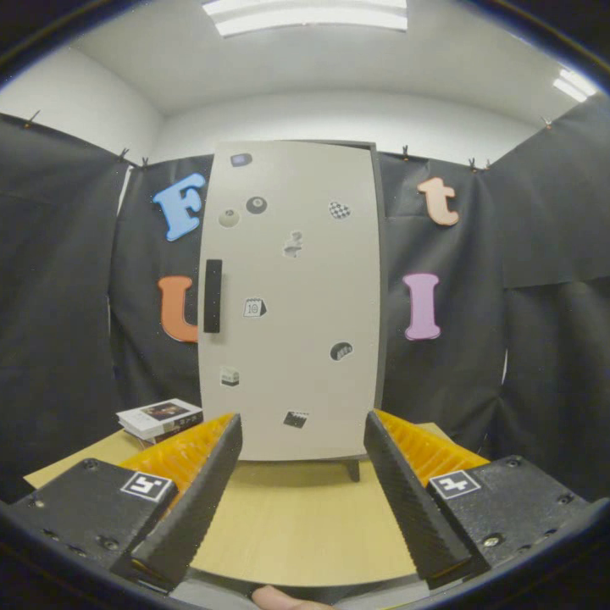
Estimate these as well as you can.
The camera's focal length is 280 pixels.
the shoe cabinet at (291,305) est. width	0.34 meters
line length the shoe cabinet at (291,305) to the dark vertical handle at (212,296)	0.15 meters
